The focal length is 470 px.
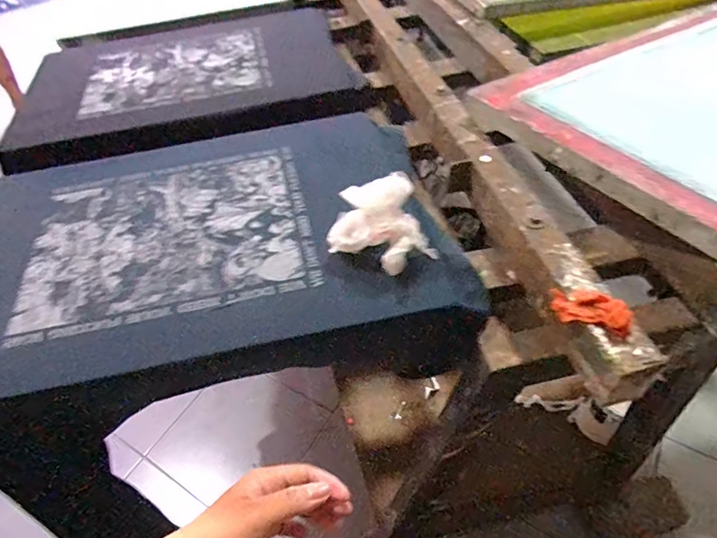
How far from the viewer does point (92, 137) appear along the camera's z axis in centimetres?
74.9

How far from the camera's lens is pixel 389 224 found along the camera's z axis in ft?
1.60

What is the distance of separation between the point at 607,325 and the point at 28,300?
58.3cm

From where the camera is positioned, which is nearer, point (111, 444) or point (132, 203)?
point (132, 203)

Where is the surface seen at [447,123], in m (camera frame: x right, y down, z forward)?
(0.115, -0.193, 0.636)

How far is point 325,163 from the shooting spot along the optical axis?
2.113 ft

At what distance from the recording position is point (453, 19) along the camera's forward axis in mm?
866

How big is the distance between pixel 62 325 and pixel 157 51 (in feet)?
2.14

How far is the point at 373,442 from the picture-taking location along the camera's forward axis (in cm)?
108.4

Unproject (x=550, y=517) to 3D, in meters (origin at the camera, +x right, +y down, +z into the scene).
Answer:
(0.421, 0.550, 1.053)

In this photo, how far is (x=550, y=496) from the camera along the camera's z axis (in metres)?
1.06

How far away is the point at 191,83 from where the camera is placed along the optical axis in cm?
83.0

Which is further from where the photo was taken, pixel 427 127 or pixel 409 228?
pixel 427 127

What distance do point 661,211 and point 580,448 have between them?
763 mm

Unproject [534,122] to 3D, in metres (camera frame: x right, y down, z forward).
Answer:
(0.200, -0.168, 0.561)

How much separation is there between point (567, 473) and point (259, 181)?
93.3cm

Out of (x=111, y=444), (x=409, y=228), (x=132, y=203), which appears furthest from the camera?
(x=111, y=444)

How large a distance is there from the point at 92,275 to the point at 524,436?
96.7 centimetres

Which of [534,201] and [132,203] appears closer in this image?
[534,201]

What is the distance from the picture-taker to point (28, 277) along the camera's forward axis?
1.734 feet

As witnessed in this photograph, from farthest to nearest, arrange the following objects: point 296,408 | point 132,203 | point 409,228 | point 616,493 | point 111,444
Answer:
point 296,408 > point 111,444 > point 616,493 > point 132,203 > point 409,228

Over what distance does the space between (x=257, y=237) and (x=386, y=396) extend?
2.210 feet

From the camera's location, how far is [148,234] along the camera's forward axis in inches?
22.11
